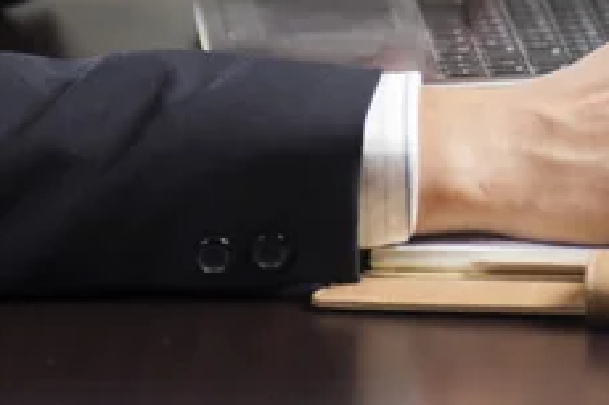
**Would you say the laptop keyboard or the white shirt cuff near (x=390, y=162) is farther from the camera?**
the laptop keyboard

